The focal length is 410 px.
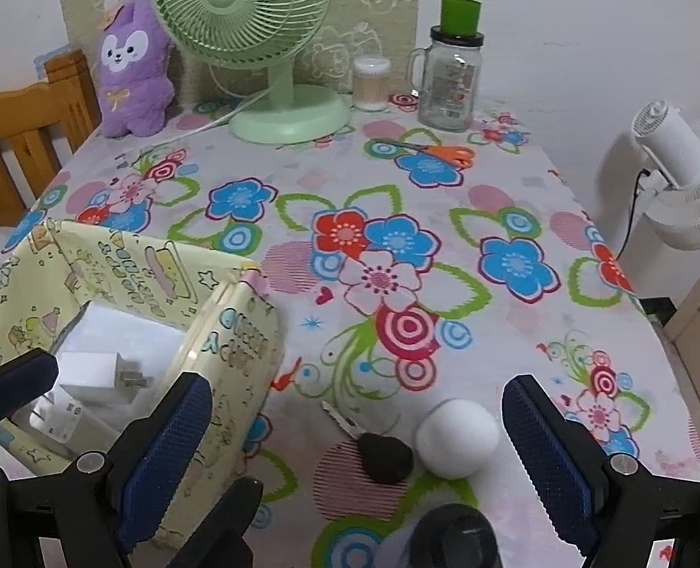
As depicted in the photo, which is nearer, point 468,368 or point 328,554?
point 328,554

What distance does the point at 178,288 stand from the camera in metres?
0.247

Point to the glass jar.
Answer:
[449,80]

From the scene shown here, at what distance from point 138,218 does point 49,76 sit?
40.7 centimetres

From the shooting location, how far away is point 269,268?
34.9cm

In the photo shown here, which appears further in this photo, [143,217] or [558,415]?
[143,217]

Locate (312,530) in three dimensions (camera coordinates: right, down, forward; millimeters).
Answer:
(-22, 147, 208)

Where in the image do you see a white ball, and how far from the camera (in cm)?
[458,437], 22.9 cm

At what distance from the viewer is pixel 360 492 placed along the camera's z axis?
0.225 metres

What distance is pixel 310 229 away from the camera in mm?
385

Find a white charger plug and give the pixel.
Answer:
(96, 368)

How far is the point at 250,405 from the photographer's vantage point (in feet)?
0.765

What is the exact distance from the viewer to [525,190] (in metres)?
0.436

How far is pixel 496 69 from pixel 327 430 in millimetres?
627

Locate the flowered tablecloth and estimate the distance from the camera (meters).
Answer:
(490,227), 0.389 meters

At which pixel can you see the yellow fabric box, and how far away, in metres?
[107,319], 0.295 metres

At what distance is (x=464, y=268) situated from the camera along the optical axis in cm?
35.0

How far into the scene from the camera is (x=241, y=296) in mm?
204

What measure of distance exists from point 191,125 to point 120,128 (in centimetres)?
11.7

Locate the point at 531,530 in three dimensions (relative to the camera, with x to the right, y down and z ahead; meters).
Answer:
(0.112, 0.156, 0.201)

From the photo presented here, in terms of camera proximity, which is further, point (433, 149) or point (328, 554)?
point (433, 149)

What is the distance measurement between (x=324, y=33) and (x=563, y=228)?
45.2 centimetres
